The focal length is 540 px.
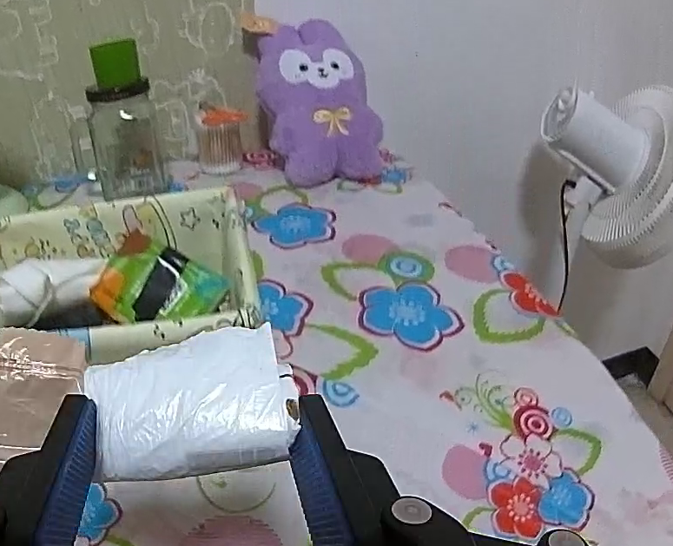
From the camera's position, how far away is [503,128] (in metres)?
0.824

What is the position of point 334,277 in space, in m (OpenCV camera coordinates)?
(-0.001, 0.004, 0.448)

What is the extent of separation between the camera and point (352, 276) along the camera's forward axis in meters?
0.448

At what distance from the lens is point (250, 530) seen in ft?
0.813

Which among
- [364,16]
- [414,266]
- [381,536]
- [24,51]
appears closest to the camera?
[381,536]

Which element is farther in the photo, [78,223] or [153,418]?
[78,223]

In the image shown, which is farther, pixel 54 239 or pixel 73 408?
pixel 54 239

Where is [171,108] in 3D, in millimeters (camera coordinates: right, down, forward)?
(-210, -220, 657)

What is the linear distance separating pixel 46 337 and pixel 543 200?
0.939 metres

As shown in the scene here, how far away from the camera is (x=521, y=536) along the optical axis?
0.248 meters

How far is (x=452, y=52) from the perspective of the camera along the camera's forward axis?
2.414 feet

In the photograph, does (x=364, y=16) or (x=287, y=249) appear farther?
(x=364, y=16)

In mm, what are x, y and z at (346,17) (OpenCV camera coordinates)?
(29, -340, 666)

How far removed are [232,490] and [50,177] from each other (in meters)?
0.563

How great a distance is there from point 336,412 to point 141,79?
0.407 metres

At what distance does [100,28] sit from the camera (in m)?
0.574

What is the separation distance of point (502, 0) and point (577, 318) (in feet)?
2.359

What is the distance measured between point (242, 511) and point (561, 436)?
197 mm

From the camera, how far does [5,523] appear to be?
63 mm

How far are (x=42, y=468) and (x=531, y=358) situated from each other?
1.137 ft

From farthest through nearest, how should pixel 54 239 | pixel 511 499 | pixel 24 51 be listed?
pixel 24 51 > pixel 54 239 > pixel 511 499

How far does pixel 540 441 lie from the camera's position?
0.302 metres

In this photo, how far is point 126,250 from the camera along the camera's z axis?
0.995ft
